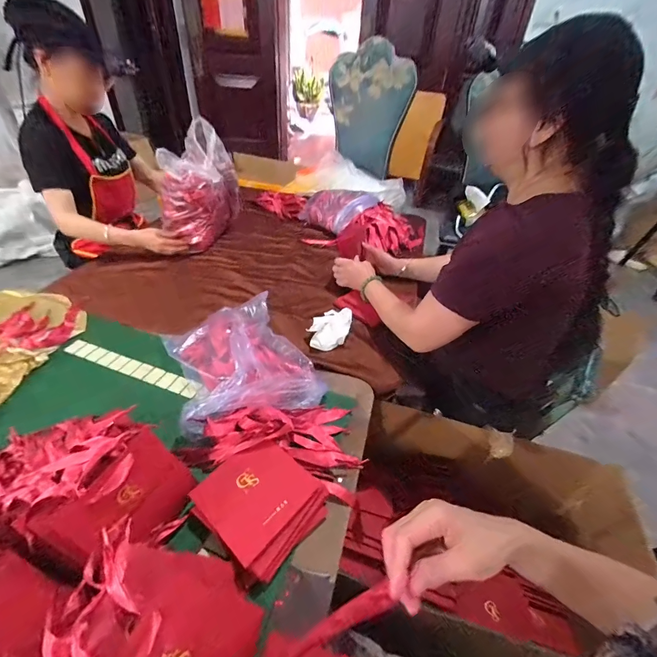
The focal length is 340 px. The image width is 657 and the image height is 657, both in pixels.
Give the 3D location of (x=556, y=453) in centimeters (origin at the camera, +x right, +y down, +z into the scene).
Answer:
(46.1, 25.3, 68.8)

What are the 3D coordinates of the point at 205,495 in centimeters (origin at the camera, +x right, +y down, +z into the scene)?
(-17.8, 24.2, 49.4)

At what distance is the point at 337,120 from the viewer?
6.113 feet

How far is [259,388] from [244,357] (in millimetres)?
79

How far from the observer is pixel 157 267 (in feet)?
3.666

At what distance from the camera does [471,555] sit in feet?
0.977

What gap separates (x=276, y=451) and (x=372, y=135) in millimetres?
1853

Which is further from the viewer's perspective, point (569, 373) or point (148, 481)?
point (569, 373)

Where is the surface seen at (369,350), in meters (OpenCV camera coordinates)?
(0.093, 0.050, 0.777)

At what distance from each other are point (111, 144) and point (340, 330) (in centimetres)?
105.3

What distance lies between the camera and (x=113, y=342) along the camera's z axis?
2.543 feet

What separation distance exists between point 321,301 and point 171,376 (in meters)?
0.413

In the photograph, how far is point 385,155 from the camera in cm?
192.9

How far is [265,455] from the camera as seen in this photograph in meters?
0.535

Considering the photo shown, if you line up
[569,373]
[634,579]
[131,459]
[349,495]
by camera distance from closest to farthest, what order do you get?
[634,579] < [131,459] < [349,495] < [569,373]

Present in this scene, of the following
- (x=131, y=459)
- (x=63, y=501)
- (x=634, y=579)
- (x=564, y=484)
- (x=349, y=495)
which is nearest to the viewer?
(x=634, y=579)

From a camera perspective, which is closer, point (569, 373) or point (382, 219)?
point (569, 373)

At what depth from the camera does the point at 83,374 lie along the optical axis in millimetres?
695

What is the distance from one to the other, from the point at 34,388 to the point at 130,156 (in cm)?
95.9

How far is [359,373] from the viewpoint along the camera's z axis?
744 millimetres

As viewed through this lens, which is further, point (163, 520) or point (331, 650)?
point (163, 520)

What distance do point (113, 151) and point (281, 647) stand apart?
140.7 centimetres

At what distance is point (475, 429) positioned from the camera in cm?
72.9
